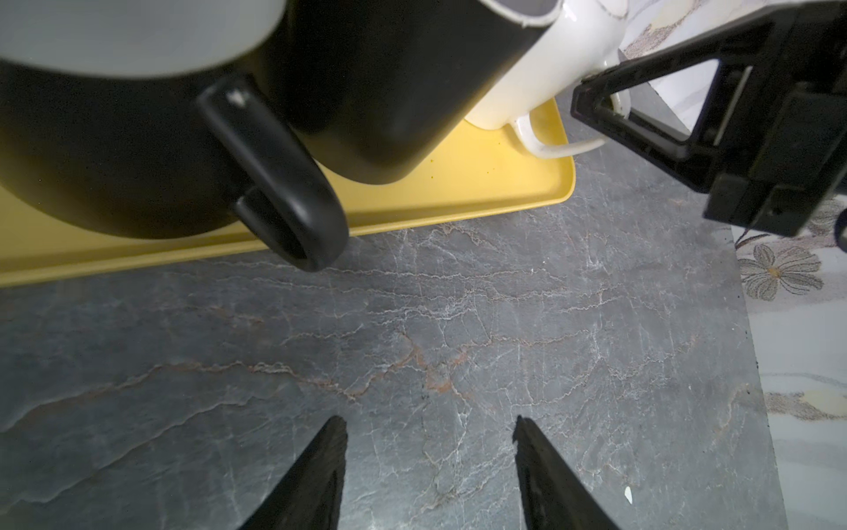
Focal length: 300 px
**Horizontally, does moving the gripper right lead away from the white mug near [575, 50]? Answer yes or no.**
no

**Hey, can you tell whether the gripper is left or right of the yellow tray near [477, 177] in this picture?**
left

**Moving the yellow tray near [477, 177] toward the white mug near [575, 50]: up or down, as seen in the picture?**
up

**gripper goes 200 millimeters forward, fingertips short of the white mug near [575, 50]? Answer yes or no.**
no

